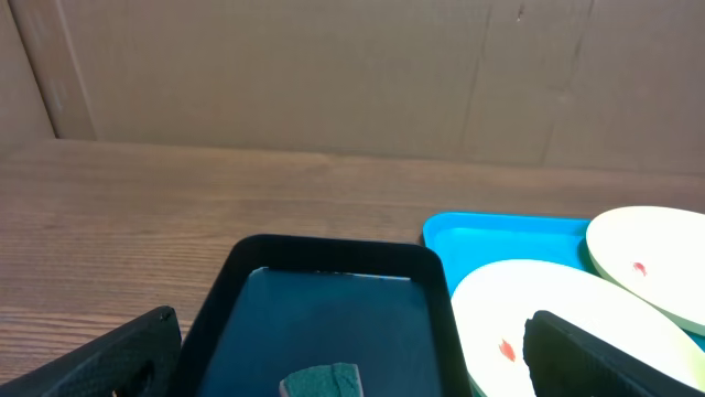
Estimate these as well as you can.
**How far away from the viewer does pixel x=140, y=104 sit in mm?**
Roughly 605 mm.

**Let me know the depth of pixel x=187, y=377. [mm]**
Roughly 232 mm.

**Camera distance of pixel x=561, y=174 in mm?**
Roughly 588 mm.

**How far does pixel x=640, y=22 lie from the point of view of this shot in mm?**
Roughly 508 mm.

